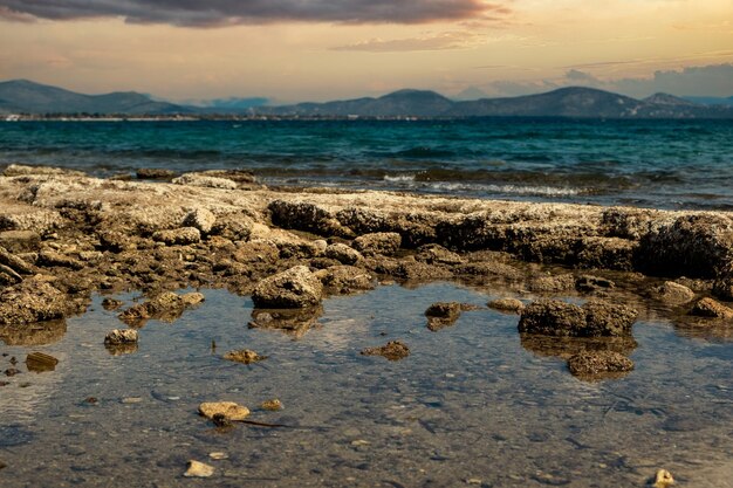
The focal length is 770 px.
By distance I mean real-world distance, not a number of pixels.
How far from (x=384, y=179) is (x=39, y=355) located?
994 inches

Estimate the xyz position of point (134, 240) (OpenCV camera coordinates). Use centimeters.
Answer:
(-411, -6, 1362)

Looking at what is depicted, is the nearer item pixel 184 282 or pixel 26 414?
pixel 26 414

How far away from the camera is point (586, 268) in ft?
43.2

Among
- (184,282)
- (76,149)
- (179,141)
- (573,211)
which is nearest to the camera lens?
(184,282)

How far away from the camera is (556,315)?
8930 mm

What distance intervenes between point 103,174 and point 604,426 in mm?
30748

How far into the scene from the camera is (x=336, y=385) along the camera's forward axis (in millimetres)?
7082

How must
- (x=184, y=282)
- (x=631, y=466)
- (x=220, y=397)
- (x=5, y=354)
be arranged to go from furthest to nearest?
(x=184, y=282)
(x=5, y=354)
(x=220, y=397)
(x=631, y=466)

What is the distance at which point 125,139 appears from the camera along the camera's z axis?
7188 cm

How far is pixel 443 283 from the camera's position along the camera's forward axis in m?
11.8

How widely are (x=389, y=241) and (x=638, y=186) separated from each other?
1739cm

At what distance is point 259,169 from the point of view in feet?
120

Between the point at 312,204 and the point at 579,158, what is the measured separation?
3039 cm

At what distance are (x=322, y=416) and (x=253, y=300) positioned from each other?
4.02 meters

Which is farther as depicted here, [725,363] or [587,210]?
[587,210]

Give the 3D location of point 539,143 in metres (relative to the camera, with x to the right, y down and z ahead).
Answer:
(13.23, -7.72, 58.97)

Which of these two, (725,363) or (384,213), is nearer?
(725,363)

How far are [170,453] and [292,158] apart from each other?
3836 centimetres

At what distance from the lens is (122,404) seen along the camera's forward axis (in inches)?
259

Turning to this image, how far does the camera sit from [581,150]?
1973 inches

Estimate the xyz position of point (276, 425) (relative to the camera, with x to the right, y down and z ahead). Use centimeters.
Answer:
(-72, 146, 619)

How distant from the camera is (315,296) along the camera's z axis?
10094 mm
